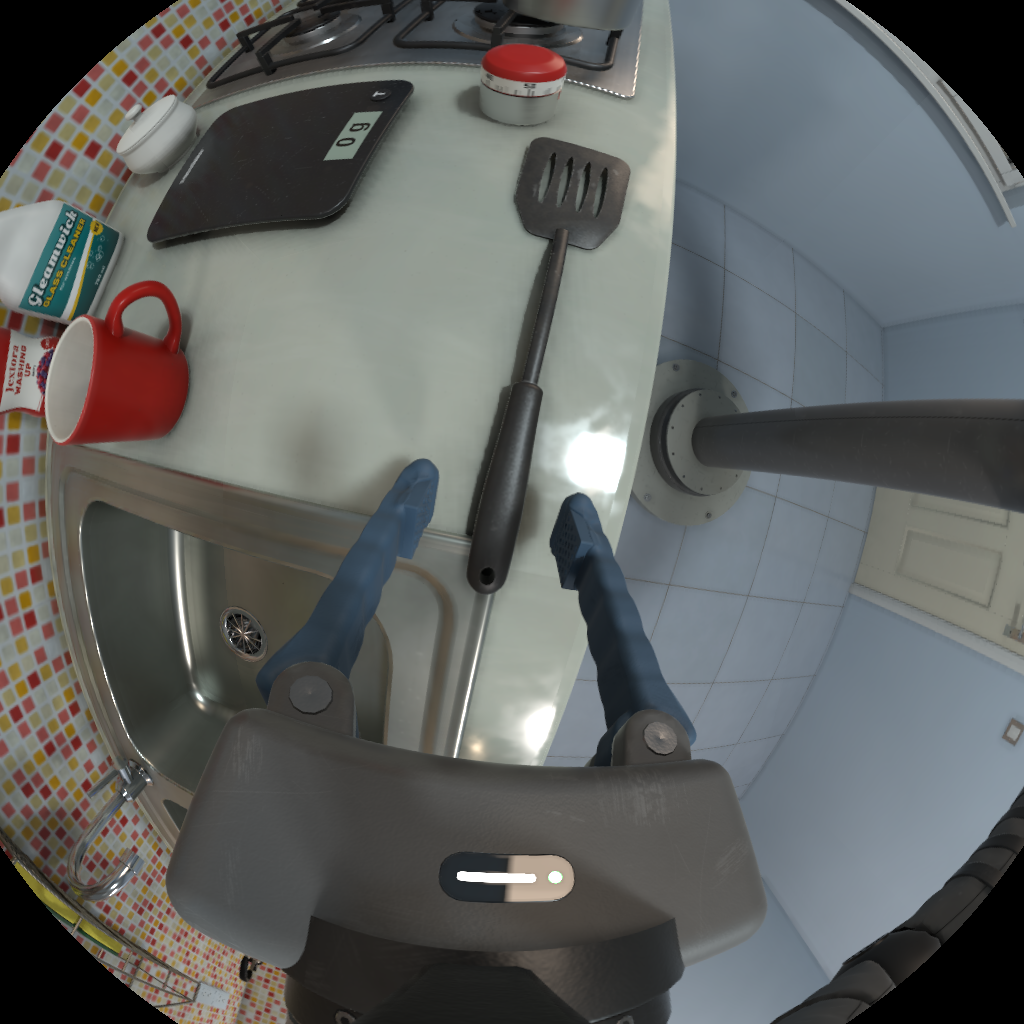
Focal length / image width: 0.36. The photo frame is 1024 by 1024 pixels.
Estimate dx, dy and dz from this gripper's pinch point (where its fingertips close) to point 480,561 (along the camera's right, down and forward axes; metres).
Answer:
(-0.010, 0.030, 0.029)

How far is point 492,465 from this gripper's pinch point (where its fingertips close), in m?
0.033

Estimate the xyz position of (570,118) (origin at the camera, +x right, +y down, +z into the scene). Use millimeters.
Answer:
(48, -323, 175)

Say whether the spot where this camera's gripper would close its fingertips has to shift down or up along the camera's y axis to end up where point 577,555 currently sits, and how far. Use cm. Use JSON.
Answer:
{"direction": "down", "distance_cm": 1.9}

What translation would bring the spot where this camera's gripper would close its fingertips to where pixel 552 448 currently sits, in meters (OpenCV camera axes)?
(0.032, -0.036, 0.041)

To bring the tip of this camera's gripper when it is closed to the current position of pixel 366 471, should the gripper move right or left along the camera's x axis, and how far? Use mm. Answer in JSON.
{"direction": "left", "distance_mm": 80}

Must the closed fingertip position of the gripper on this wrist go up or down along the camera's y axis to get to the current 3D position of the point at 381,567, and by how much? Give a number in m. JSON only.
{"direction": "down", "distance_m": 0.019}

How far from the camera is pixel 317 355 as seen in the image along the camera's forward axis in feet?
0.638

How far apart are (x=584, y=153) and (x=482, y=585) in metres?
0.315

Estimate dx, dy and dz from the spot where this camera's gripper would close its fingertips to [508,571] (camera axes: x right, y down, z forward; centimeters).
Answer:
(0.5, 3.7, 3.6)

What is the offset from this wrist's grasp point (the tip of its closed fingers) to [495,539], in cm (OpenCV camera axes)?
(-0.2, 1.7, 2.7)

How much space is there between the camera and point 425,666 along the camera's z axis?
238 mm

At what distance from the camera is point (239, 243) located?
0.558 feet

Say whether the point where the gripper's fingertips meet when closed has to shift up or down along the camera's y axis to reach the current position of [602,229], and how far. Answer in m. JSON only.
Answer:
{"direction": "up", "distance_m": 0.189}

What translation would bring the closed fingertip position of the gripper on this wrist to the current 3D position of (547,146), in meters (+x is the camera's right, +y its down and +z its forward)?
(0.033, -0.263, -0.004)

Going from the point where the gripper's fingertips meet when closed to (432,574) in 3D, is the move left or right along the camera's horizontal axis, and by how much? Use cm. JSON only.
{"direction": "left", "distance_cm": 4.2}

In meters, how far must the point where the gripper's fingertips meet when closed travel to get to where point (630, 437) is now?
0.103

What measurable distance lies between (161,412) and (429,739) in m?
0.311

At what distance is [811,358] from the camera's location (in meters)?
1.100
